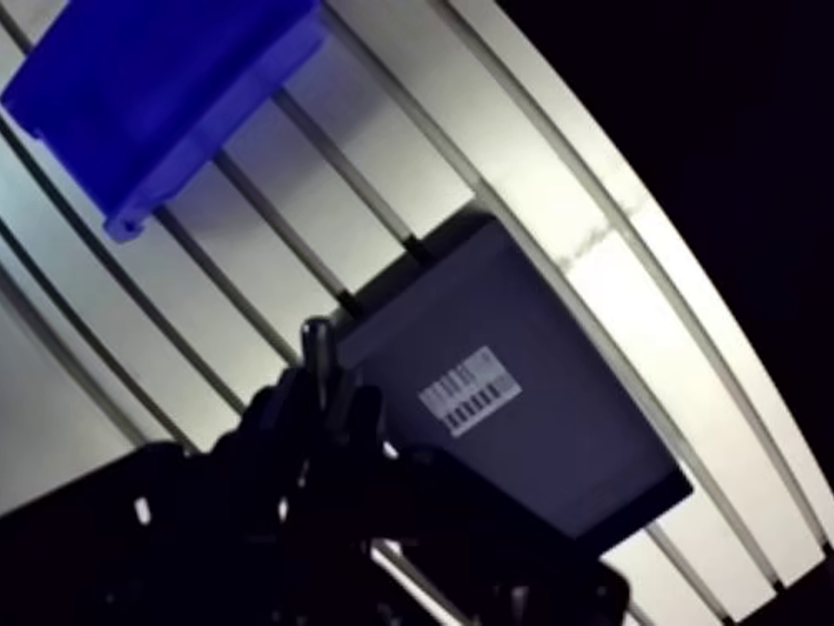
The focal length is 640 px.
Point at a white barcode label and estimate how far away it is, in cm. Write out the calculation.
Location: (466, 392)
Edge pixels: (436, 417), (505, 366)
Span in the image = √((505 - 436)² + (417 - 366)²) = 86 px
True span ≈ 5.1 cm
Distance from the camera = focal length · true span / span in the image = 640 · 5.1 / 86 = 38.0 cm
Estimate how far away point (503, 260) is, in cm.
35.1
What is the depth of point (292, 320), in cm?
37.0
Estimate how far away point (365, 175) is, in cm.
34.5
